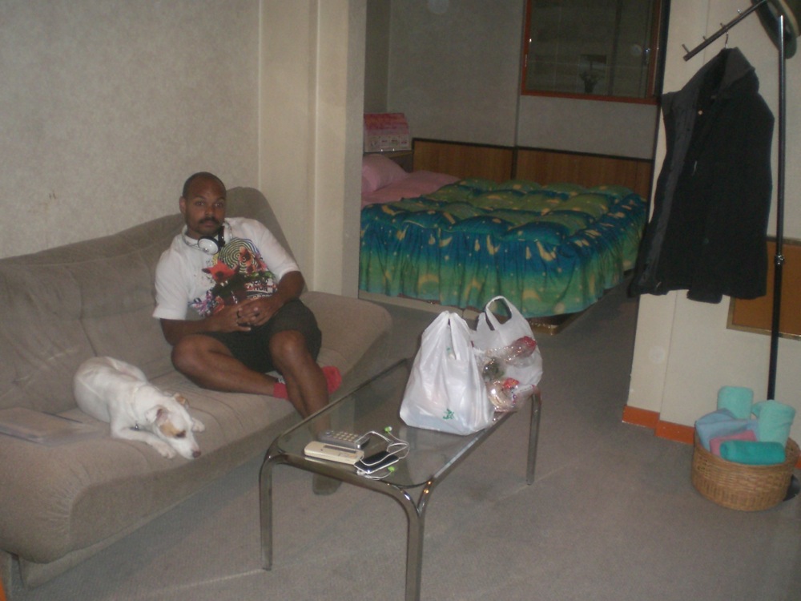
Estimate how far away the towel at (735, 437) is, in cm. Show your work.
Edge pixels: (709, 448), (756, 437)
Physical span ≈ 17.6 cm
Apparent span = √((756 − 709)² + (448 − 437)²) = 48 px
Focal length ≈ 880 px
Distance from the camera = focal length × physical span / apparent span = 880 × 17.6 / 48 = 322.7 cm
